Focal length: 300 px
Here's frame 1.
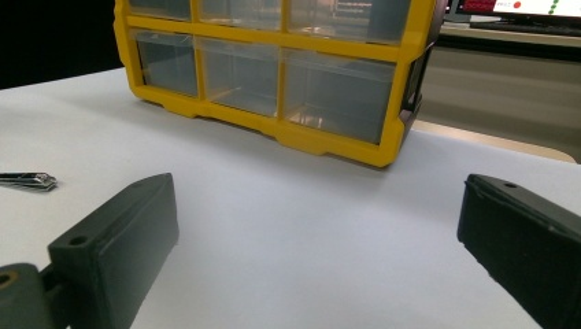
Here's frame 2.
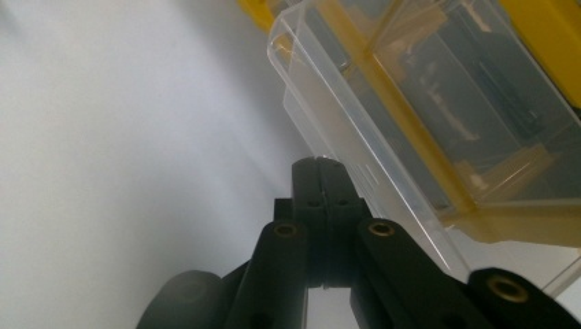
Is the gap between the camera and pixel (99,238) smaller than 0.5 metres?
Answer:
Yes
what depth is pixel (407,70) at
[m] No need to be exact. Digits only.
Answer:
0.19
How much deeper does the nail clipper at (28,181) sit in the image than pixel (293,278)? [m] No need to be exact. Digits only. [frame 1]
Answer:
0.06
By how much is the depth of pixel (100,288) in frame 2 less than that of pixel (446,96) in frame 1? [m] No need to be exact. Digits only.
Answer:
1.08
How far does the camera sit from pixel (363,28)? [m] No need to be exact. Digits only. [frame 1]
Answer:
0.26
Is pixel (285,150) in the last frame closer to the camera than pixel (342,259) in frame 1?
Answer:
No
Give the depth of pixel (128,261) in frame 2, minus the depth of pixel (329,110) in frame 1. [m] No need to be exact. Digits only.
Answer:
-0.05
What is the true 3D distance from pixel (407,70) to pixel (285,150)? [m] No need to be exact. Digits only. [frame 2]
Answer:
0.14
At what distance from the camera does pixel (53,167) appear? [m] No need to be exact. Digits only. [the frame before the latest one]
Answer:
0.28
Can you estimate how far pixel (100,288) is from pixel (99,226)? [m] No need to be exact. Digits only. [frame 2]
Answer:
0.05
